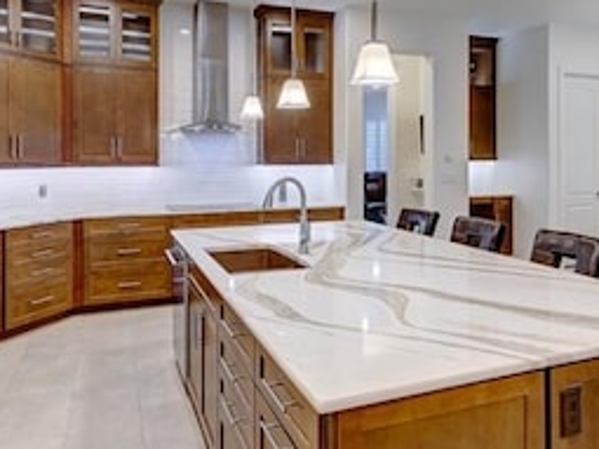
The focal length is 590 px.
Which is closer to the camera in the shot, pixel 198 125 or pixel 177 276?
pixel 177 276

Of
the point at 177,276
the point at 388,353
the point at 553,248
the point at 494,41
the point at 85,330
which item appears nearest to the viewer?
the point at 388,353

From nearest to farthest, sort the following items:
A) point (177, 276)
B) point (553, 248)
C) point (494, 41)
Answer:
point (553, 248), point (177, 276), point (494, 41)

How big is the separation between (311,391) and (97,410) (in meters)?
2.47

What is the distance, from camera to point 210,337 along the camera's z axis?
2.64 metres

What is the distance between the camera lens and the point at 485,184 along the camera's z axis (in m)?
7.38

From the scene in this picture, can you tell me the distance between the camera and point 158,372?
3.91 m

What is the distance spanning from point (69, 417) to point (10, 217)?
7.19ft

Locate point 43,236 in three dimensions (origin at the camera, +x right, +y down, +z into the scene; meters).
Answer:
(-1.99, 0.05, 4.76)

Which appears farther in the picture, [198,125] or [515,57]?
[515,57]

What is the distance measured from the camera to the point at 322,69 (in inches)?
232

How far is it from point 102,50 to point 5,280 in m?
2.16

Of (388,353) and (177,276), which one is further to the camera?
(177,276)

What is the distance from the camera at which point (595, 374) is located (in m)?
1.55

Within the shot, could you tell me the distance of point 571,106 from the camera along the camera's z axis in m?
6.57

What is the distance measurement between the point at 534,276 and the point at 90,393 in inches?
103

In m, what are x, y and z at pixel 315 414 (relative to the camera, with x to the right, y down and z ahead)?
(0.04, 0.40, 1.32)

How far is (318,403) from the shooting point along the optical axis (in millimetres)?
1237

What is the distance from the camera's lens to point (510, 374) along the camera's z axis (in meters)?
1.43

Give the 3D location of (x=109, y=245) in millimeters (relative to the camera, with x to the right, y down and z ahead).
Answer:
(-1609, 139, 5175)

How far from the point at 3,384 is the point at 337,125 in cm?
365

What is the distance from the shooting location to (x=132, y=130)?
5.44 m

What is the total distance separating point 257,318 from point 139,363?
256 cm
